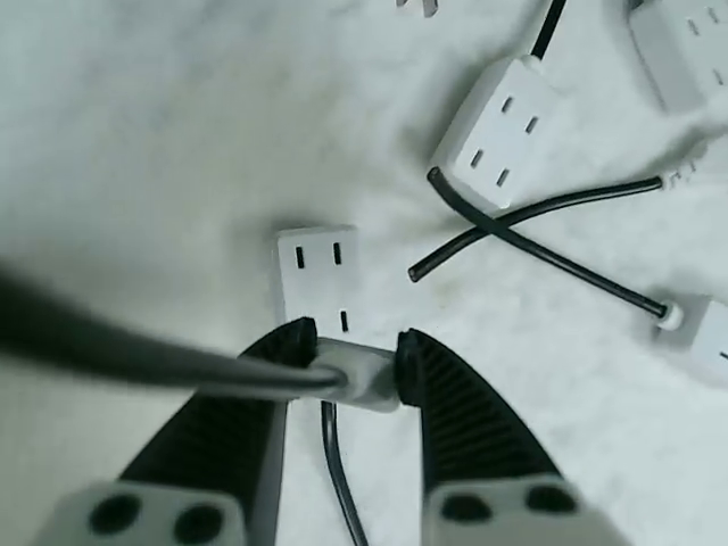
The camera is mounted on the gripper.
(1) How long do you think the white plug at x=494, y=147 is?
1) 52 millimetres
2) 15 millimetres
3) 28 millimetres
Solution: 1)
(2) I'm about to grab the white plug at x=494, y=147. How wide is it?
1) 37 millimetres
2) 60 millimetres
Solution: 1)
